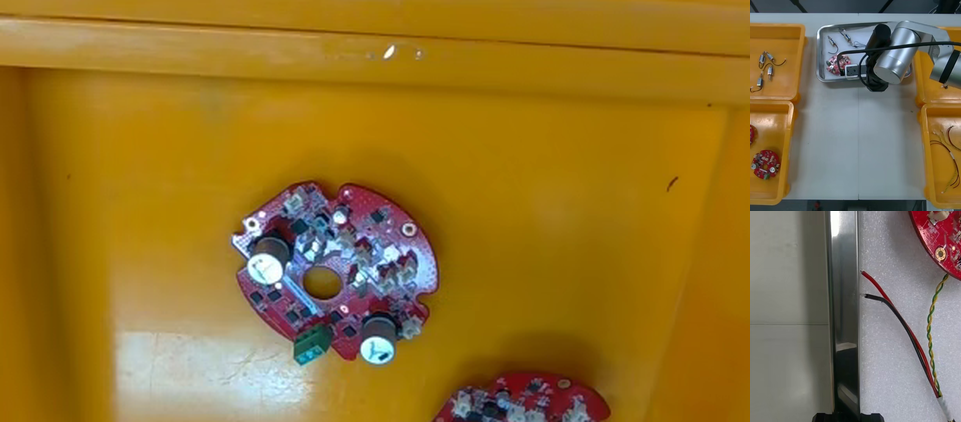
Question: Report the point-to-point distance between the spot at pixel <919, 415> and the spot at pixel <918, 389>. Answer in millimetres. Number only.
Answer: 24

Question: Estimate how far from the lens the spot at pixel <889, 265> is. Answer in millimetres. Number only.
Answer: 126

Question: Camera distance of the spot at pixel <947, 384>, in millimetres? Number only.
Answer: 159

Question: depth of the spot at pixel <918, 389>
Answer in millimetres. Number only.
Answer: 151

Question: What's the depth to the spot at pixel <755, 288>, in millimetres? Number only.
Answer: 107

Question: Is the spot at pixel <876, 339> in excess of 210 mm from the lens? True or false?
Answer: False.

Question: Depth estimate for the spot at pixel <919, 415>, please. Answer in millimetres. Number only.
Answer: 157

